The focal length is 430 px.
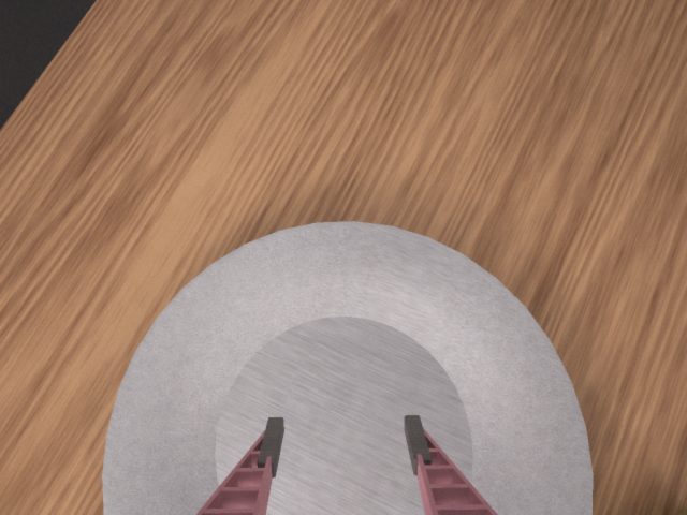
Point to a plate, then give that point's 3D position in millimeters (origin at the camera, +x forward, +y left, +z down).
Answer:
[346,382], at (249, -2, 72)

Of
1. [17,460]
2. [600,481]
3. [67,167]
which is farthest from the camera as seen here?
[67,167]

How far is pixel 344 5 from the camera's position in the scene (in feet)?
1.041

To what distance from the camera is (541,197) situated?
0.891 feet

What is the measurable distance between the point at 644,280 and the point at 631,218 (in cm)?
3.9

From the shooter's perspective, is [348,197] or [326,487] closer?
[326,487]

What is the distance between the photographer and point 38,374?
0.873ft

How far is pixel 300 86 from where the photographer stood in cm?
30.3

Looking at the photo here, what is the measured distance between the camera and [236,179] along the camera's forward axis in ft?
0.948

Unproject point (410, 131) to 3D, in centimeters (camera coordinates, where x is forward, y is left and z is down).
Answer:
(28.9, -4.5, -8.4)

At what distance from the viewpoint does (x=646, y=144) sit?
0.904 feet

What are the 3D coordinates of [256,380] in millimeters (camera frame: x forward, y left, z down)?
(252, 51, 71)

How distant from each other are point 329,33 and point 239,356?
0.232 m

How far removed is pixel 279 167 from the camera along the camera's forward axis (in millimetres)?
289

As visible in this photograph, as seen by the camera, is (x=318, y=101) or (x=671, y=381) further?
(x=318, y=101)

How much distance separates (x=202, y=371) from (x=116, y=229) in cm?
11.5

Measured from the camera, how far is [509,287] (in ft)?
0.851

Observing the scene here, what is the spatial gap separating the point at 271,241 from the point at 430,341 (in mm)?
109
